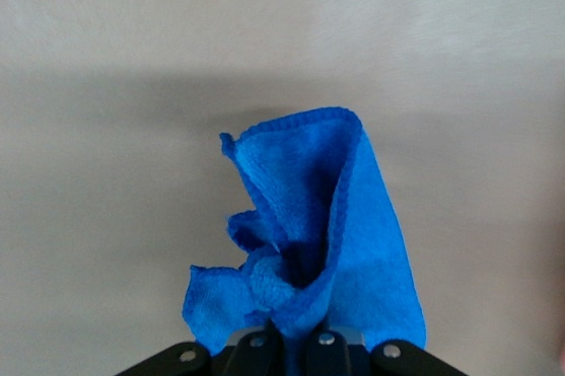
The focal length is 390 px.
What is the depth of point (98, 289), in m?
0.259
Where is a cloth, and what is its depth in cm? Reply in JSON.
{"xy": [321, 239], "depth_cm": 15.7}
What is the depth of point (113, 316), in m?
0.265
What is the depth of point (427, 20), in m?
0.216
